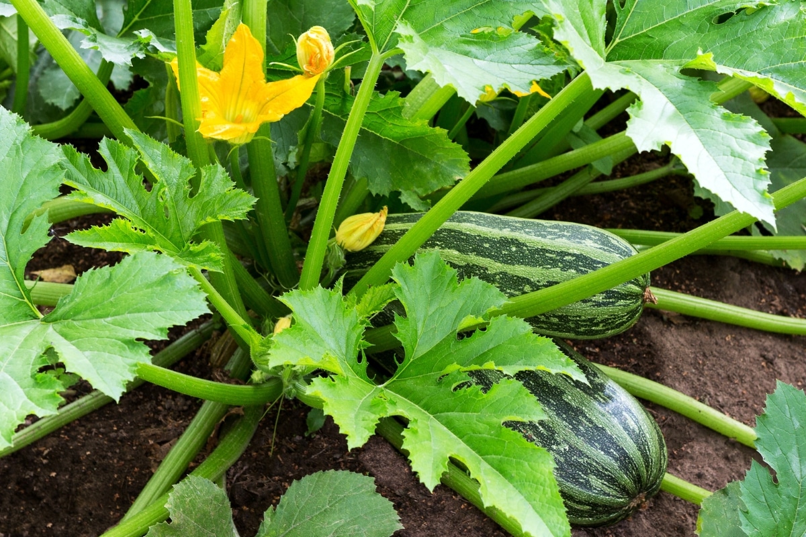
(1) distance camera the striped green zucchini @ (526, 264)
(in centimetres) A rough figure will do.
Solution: That's 122 cm.
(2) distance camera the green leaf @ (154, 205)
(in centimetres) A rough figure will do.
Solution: That's 99 cm.
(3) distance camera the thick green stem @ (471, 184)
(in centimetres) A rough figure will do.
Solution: That's 106 cm.
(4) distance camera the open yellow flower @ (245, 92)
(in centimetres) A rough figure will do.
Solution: That's 105 cm.
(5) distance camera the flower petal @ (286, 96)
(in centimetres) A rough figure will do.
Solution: That's 105 cm.
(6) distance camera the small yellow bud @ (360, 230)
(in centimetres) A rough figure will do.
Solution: That's 119 cm.
